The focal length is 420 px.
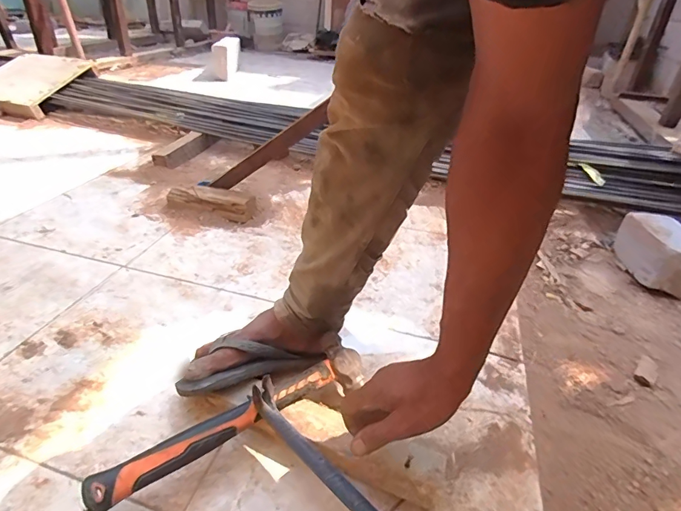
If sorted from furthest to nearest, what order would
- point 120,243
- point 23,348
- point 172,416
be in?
point 120,243, point 23,348, point 172,416

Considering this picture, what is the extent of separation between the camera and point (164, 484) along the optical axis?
0.496m

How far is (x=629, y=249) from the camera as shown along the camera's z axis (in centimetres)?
98.4

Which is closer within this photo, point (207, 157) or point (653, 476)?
point (653, 476)

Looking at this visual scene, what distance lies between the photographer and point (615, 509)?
1.743 ft

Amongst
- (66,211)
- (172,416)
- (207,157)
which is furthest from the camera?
(207,157)

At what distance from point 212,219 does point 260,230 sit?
0.127 m

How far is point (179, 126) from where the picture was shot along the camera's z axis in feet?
5.235

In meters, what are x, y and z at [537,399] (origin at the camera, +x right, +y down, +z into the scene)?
(0.299, 0.220, 0.665)

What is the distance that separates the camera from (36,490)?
18.50 inches

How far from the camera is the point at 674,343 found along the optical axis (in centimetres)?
81.9

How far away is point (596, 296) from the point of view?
90.5cm

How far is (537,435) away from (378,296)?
0.355 metres

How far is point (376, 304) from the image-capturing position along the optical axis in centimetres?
83.0

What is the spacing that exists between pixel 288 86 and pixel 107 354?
89.48 inches

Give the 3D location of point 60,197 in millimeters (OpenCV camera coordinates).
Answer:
(-751, -155, 1084)

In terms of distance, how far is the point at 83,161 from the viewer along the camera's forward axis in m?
1.322

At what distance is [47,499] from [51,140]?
135.8 cm

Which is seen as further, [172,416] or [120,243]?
[120,243]

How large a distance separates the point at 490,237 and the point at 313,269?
0.255 metres

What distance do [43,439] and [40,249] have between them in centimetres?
51.4

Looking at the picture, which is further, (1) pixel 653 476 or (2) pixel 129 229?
(2) pixel 129 229

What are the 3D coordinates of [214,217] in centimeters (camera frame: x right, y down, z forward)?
(-32.1, -9.7, 105.1)
